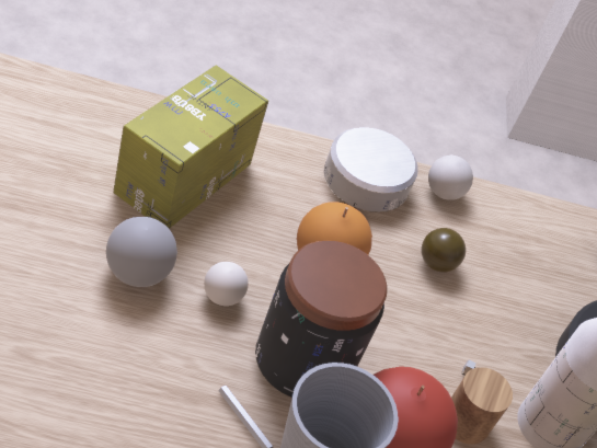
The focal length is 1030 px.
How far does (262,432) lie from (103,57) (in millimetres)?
1374

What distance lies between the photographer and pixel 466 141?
2.10 metres

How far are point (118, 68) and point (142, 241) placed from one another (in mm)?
1263

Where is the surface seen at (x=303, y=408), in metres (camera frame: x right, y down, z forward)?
(0.004, 0.128, 0.714)

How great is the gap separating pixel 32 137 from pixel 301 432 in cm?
41.5

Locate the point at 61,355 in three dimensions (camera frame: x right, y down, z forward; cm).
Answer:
(-17.9, 10.0, 77.7)

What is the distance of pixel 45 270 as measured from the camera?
0.83 m

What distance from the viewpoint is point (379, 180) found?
93.8 cm

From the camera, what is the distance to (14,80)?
963 millimetres

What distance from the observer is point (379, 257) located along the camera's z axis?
0.92 meters

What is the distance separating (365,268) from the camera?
760 mm

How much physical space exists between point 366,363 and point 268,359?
96 millimetres

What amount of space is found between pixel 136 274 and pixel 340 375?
19.6cm

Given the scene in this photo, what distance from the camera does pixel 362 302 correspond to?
737 millimetres

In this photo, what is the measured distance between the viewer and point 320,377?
697 mm

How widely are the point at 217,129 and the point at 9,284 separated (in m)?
0.21

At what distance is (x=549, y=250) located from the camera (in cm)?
98.1

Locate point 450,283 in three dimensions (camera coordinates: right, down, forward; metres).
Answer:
(0.137, 0.053, 0.922)
